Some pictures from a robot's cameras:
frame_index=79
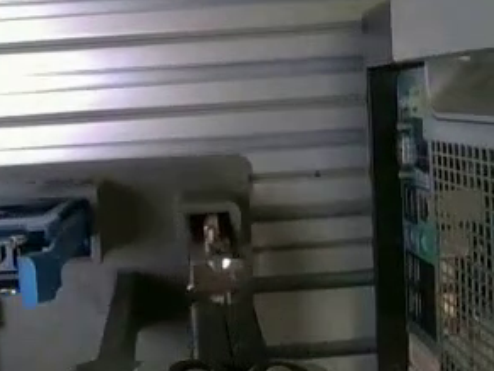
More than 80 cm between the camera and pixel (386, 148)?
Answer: no
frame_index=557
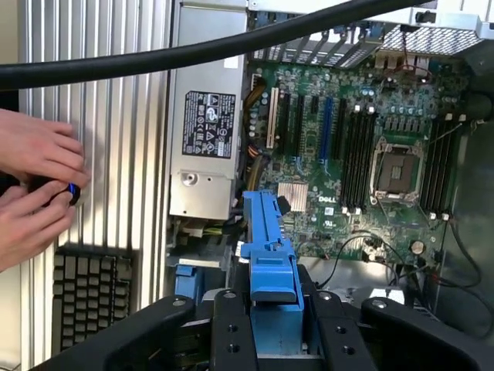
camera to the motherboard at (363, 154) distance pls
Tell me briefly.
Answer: Maybe 45.6 cm.
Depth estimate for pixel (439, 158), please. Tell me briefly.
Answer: 45.8 cm from the camera.
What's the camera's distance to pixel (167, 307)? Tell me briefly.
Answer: Close to 9.8 cm.
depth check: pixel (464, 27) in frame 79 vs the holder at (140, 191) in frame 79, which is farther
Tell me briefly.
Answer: Farther: the holder at (140, 191) in frame 79
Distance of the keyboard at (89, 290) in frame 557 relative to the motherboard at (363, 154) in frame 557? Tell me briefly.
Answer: Just about 47.0 cm.
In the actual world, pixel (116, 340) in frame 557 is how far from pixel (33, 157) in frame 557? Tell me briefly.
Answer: Close to 41.3 cm.
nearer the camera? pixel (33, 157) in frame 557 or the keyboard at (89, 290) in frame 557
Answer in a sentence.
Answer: Pretty sure it's pixel (33, 157) in frame 557.
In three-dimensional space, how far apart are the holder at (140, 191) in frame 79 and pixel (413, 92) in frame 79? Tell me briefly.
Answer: Around 15.1 cm, point to point.
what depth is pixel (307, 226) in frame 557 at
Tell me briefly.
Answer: About 47.4 cm.
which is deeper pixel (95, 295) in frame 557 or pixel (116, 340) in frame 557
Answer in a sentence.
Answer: Pixel (95, 295) in frame 557 is deeper.
